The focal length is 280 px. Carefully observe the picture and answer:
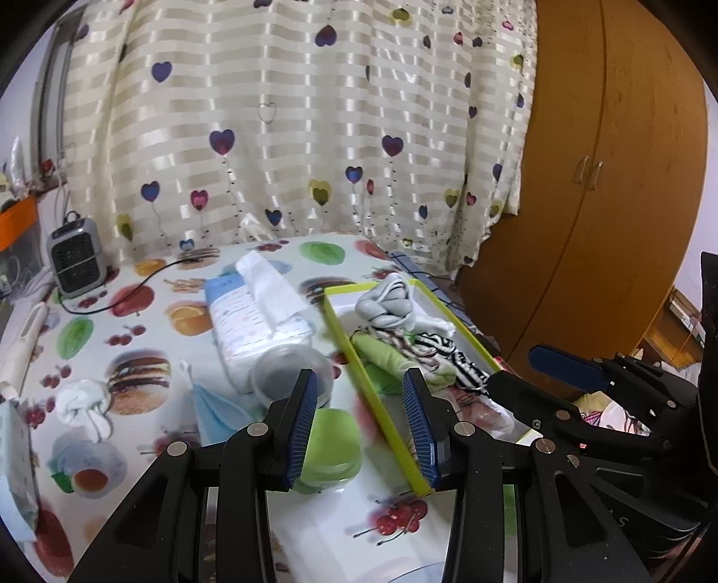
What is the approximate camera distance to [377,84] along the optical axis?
0.554 m

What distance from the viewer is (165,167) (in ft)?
1.421

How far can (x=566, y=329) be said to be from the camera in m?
0.761

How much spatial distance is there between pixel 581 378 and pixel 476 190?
2.898 feet

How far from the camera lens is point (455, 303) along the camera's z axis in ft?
2.632

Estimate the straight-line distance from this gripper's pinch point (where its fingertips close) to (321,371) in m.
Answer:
0.103

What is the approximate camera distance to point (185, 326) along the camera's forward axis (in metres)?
0.318

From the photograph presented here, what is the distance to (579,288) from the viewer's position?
69.6 centimetres

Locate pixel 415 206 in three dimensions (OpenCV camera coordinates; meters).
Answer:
(0.180, -0.313, 0.828)

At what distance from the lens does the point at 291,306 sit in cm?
24.9

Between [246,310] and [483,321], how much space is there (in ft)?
3.495

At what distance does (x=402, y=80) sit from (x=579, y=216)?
0.677 meters

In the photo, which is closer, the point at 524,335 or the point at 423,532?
the point at 423,532

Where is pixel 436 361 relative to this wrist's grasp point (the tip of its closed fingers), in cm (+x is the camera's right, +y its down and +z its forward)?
(6.5, 1.3, 9.1)

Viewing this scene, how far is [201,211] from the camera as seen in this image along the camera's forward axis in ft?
1.765

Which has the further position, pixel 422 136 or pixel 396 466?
pixel 422 136

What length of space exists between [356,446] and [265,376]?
9.3 centimetres

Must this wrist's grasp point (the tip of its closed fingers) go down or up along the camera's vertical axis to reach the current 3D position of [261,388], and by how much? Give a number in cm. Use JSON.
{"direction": "down", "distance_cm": 3.2}

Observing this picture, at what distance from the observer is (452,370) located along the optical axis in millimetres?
237

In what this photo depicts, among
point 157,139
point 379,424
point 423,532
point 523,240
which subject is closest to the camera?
point 423,532

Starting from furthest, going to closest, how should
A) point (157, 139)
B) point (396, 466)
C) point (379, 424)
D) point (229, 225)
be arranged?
point (229, 225), point (157, 139), point (379, 424), point (396, 466)

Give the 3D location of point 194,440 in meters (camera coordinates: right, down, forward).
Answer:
(-0.153, 0.127, 0.203)

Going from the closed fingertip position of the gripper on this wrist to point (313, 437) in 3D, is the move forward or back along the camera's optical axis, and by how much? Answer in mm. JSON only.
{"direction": "forward", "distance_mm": 45}

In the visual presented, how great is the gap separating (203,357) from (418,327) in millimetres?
254

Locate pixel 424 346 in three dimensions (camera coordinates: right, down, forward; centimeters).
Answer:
(6.9, 4.3, 28.1)

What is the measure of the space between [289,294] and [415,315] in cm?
14.6

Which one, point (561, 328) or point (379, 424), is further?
point (561, 328)
